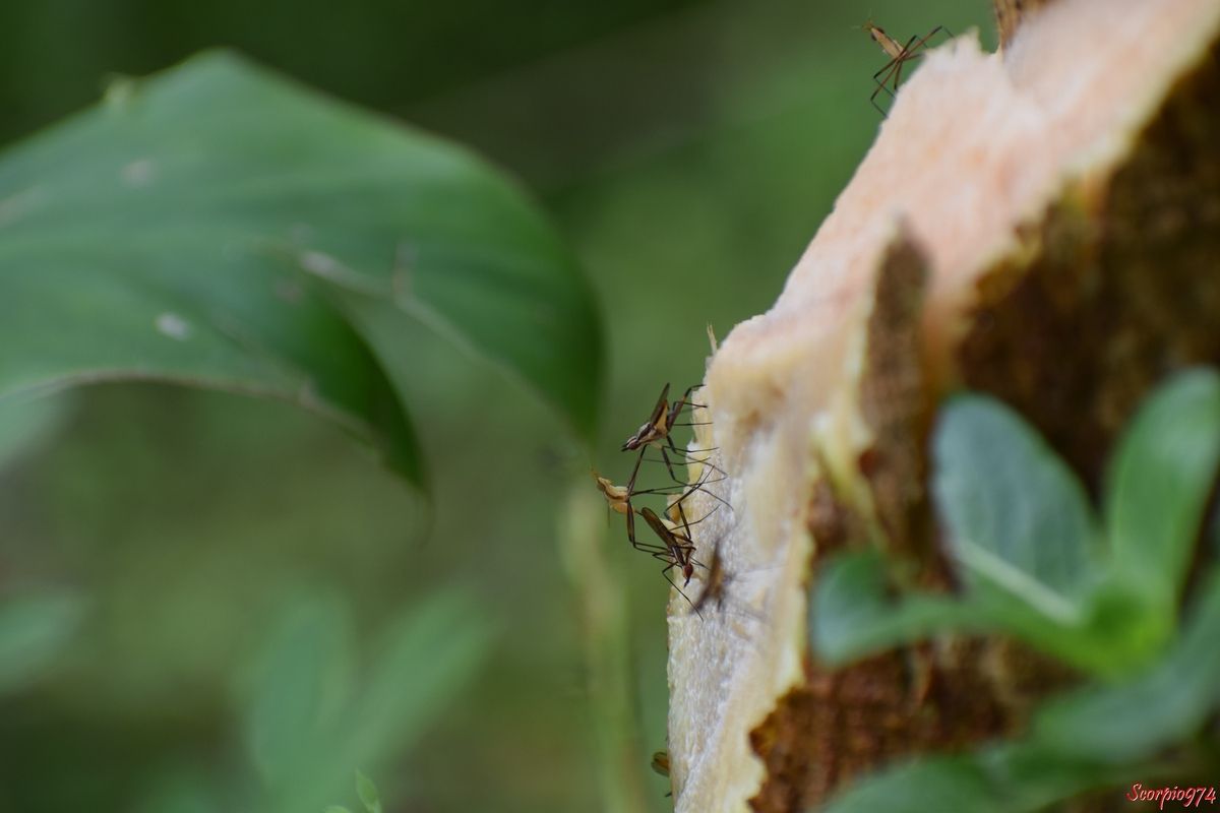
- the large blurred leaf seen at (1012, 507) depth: 21.0cm
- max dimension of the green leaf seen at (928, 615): 3.5cm
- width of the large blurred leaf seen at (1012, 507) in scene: 1.5cm
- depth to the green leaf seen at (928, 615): 19.7cm
